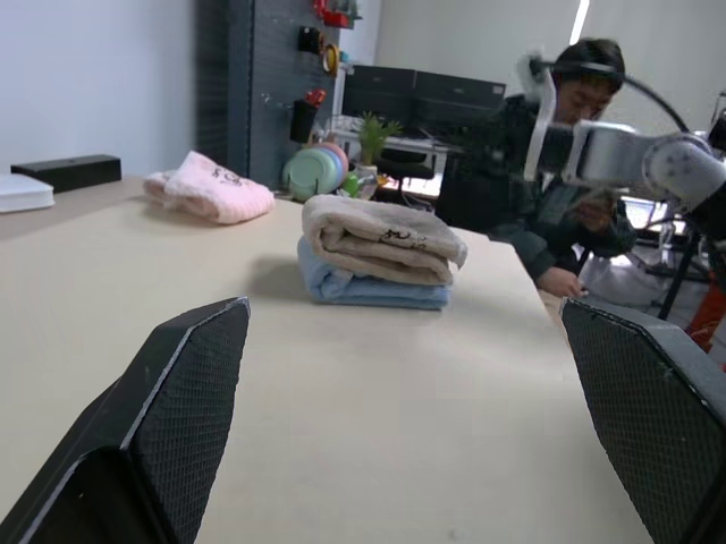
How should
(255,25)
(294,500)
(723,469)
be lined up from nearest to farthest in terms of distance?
(723,469) → (294,500) → (255,25)

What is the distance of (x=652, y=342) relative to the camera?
0.07 m

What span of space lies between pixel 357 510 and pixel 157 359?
0.18 metres

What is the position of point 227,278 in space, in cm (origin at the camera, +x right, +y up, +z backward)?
(-13.7, -0.5, -45.3)

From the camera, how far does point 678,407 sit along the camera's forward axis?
0.210 feet

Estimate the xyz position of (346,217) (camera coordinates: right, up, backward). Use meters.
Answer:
(-0.014, 0.052, -0.409)

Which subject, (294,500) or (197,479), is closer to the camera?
(197,479)

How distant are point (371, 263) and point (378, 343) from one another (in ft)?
0.28

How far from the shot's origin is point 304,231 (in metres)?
0.42

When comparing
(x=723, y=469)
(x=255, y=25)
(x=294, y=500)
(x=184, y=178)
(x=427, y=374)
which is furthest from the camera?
(x=255, y=25)

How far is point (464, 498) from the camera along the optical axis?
0.23m

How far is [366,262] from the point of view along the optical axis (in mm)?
423

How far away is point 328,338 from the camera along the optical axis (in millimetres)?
369

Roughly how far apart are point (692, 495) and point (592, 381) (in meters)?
0.03

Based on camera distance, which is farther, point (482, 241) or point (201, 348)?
point (482, 241)

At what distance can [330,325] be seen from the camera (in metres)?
0.39

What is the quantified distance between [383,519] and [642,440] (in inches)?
6.67

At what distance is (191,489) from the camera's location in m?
0.07

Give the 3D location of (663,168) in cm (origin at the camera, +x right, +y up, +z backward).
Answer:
(25.7, 9.0, -37.7)

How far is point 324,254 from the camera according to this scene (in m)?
0.41

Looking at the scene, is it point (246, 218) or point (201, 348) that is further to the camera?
point (246, 218)

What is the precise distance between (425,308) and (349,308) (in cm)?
7.8
